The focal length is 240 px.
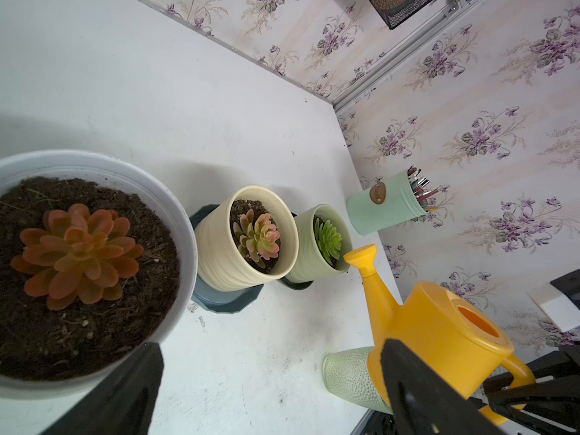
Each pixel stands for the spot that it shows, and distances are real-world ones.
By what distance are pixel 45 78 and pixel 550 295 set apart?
541mm

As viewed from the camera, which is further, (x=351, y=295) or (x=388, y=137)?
(x=388, y=137)

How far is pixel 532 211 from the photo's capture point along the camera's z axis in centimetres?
61.1

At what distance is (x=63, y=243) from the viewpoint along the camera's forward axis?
13.5 centimetres

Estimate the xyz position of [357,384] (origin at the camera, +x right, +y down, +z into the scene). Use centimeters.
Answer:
(9.2, 21.6, 34.8)

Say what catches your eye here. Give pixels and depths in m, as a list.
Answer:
- white pot [172,211]: 0.185 m
- spout [364,260]: 0.307 m

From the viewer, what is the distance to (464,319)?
0.828ft

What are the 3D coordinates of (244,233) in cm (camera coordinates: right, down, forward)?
(-5.4, 1.8, 27.8)

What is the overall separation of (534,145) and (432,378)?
0.77m

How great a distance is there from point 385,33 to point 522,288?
0.70 metres

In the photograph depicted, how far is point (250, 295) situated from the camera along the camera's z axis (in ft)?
1.08

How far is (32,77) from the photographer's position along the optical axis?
238mm

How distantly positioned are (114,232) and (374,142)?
822 mm

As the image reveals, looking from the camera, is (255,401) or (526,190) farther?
(526,190)

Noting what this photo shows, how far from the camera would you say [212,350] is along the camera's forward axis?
28.5 centimetres

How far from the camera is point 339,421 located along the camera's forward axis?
39.4 centimetres

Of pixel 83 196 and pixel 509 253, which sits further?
pixel 509 253

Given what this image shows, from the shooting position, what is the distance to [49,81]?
9.78 inches
